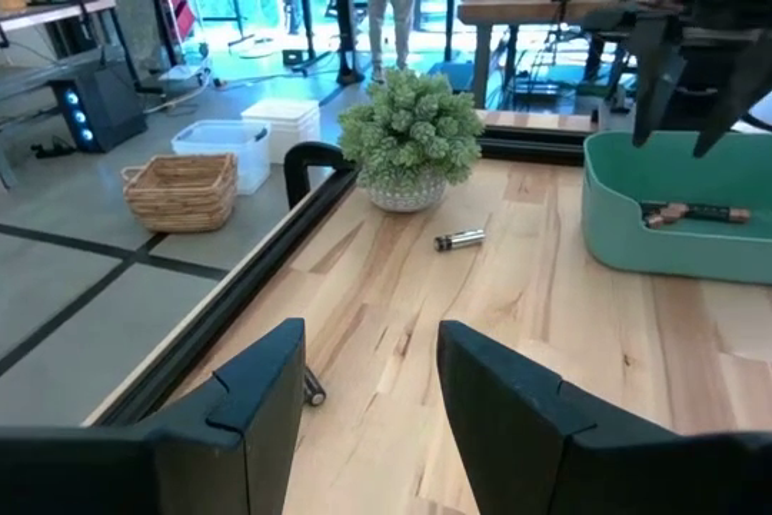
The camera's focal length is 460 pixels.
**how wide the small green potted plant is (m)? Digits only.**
0.133

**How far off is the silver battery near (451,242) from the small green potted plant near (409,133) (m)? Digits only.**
0.113

